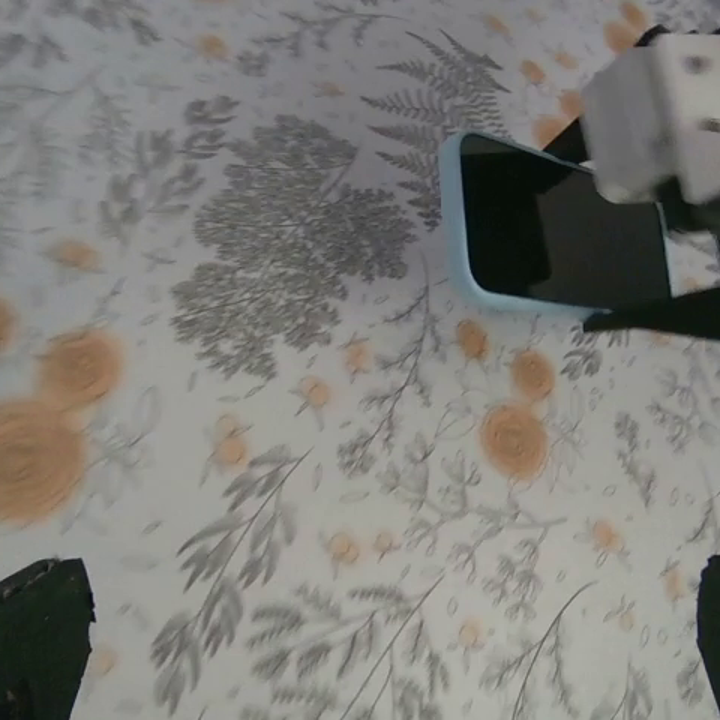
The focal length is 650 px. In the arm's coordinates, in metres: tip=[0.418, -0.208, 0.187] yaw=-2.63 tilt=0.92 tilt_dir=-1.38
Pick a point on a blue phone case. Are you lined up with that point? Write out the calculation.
Blue phone case: pixel (509, 303)
Where the gripper would land, going straight down: (213, 625)
Error right in the image ~ 0.099 m
Error up in the image ~ 0.122 m
Image right, in the arm's axes = (cos(yaw), sin(yaw)) = (cos(-2.63), sin(-2.63)) = (-0.872, -0.490)
Image up, in the arm's axes = (-sin(yaw), cos(yaw)) = (0.490, -0.872)
Move = error right * image right + error up * image up = 0.099 * (-0.872, -0.490) + 0.122 * (0.490, -0.872) = (-0.027, -0.155) m
Target = tip + move = (0.418, -0.208) + (-0.027, -0.155) = (0.391, -0.363) m
Length of the move = sqrt((-0.027)**2 + (-0.155)**2) = 0.157 m
Lined up (within 0.02 m)? 0.157 >= 0.02, so no
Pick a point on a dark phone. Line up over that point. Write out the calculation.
Dark phone: pixel (567, 248)
Where the gripper would land, going straight down: (213, 625)
Error right in the image ~ 0.130 m
Error up in the image ~ 0.155 m
Image right, in the arm's axes = (cos(yaw), sin(yaw)) = (cos(-2.63), sin(-2.63)) = (-0.872, -0.490)
Image up, in the arm's axes = (-sin(yaw), cos(yaw)) = (0.490, -0.872)
Move = error right * image right + error up * image up = 0.130 * (-0.872, -0.490) + 0.155 * (0.490, -0.872) = (-0.037, -0.199) m
Target = tip + move = (0.418, -0.208) + (-0.037, -0.199) = (0.381, -0.407) m
Length of the move = sqrt((-0.037)**2 + (-0.199)**2) = 0.202 m
Lined up to begin with (within 0.02 m)? 0.202 >= 0.02, so no
